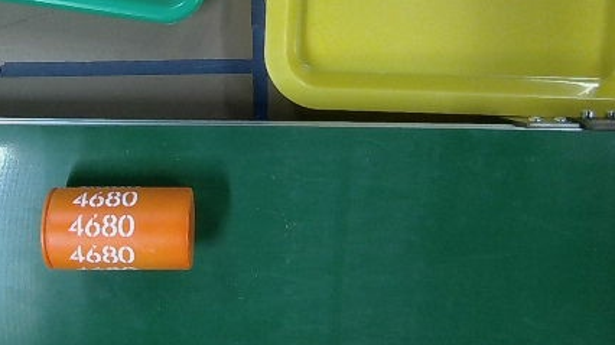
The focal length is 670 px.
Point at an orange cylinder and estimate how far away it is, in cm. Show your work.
Position in the image: (93, 227)
Opposite edges: (42, 228), (192, 228)
Apparent size = 192 - 42 = 150 px
Actual size ~ 8.2 cm
Depth = focal length * actual size / apparent size = 670 * 8.2 / 150 = 36.6 cm
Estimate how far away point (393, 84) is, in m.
0.436
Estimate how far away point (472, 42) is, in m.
0.450
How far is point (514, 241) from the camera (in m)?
0.395
